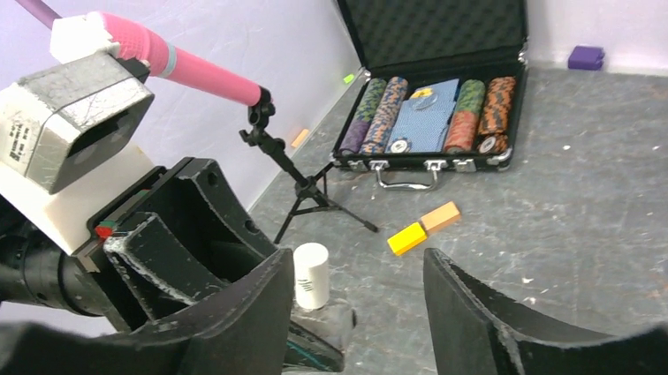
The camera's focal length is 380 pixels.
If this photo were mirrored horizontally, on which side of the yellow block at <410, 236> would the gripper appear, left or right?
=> right
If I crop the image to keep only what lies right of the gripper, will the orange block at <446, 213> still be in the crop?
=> yes
